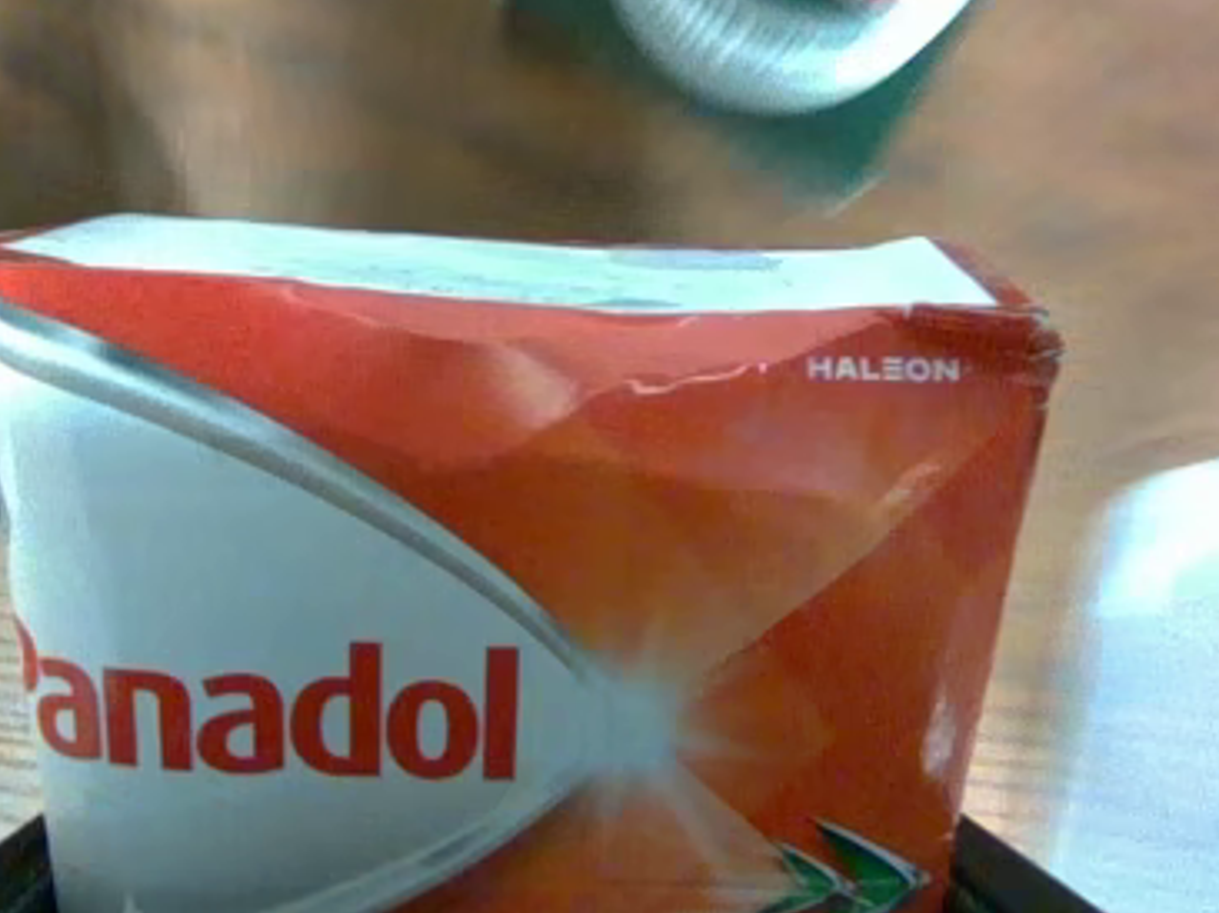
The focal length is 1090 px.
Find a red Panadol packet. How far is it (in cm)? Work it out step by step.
Position in the image: (517, 528)
Opposite edges: (19, 630), (989, 635)
Apparent size = √((989 - 19)² + (635 - 630)²) = 970 px
Physical size ≈ 5.9 cm
Distance from the camera = focal length · physical size / apparent size = 1090 · 5.9 / 970 = 6.6 cm
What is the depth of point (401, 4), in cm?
18.2
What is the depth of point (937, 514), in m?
0.064
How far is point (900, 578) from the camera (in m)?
0.064
